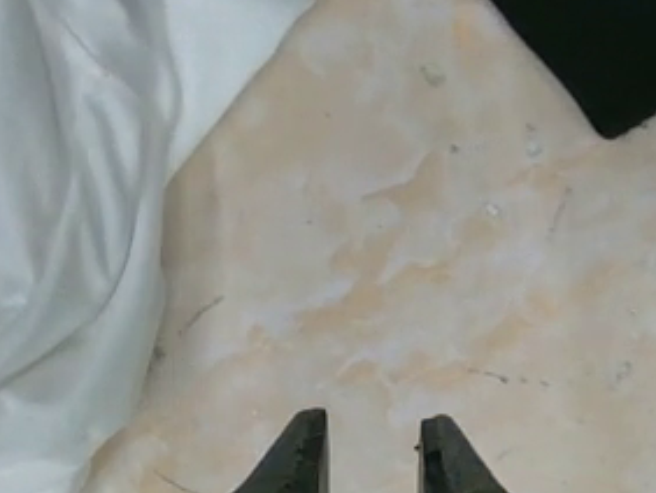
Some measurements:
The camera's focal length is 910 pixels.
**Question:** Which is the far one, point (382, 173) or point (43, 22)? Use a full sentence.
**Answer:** In this photo, of point (382, 173) and point (43, 22), the more distant one is point (382, 173).

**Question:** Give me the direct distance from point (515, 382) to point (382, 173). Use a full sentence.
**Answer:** Between point (515, 382) and point (382, 173), the distance is 81 mm.

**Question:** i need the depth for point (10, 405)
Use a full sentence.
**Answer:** Point (10, 405) appears at a camera distance of 255 mm.

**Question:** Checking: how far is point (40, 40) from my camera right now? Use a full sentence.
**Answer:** The photo places point (40, 40) at a depth of 250 mm.

